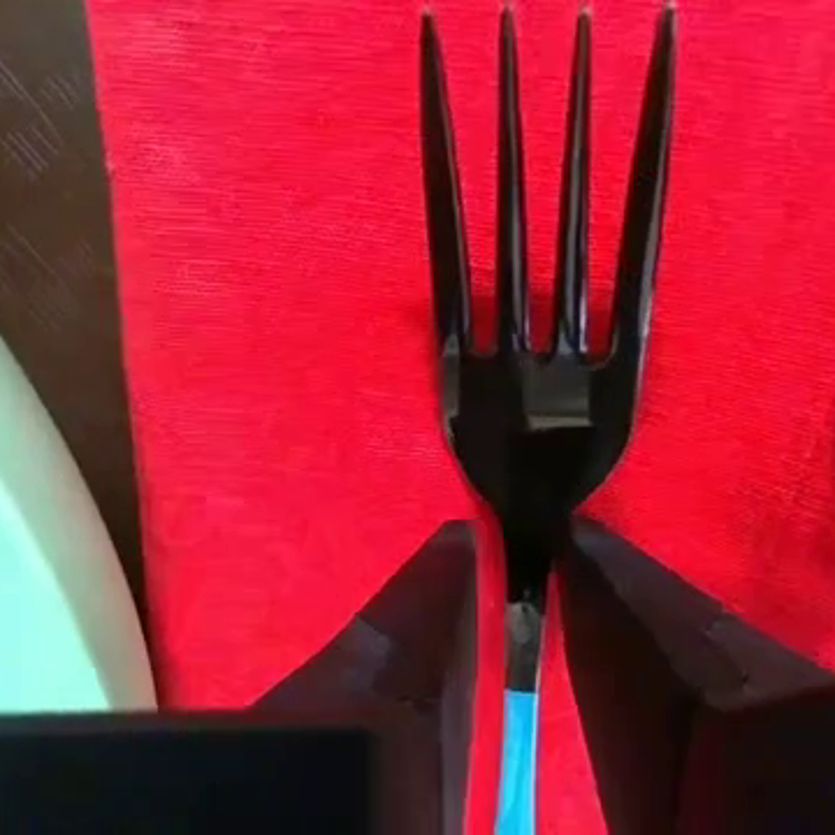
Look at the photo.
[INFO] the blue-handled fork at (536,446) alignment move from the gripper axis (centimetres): right: 0.1; up: 2.0
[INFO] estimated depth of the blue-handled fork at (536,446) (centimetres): 9.5
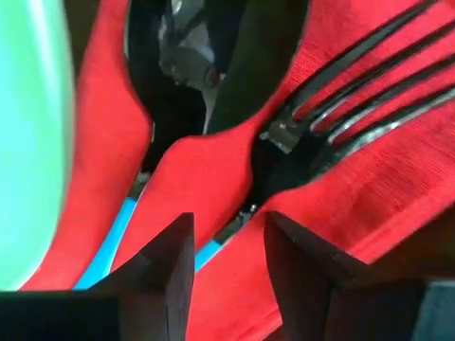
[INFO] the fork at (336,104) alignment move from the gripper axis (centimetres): right: 2.6; up: 4.4
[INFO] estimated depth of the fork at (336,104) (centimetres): 8.4
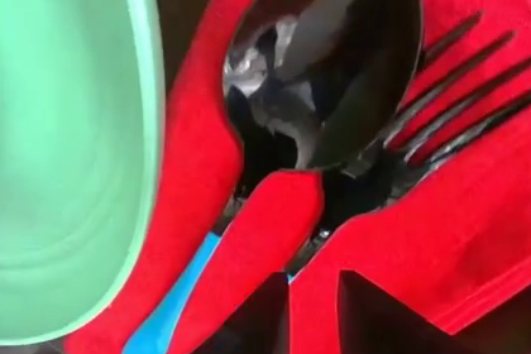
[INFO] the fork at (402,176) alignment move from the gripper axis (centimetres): right: 2.5; up: 2.7
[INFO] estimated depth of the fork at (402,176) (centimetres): 11.2
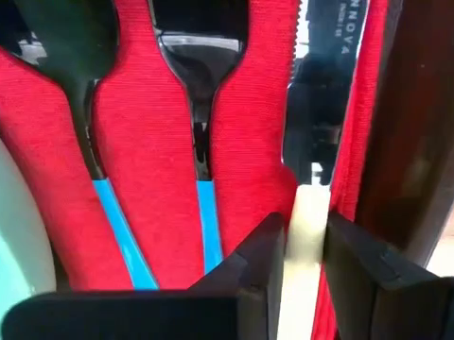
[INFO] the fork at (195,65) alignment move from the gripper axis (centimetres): left: 3.1; up: 5.4
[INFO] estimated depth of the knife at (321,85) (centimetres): 7.8
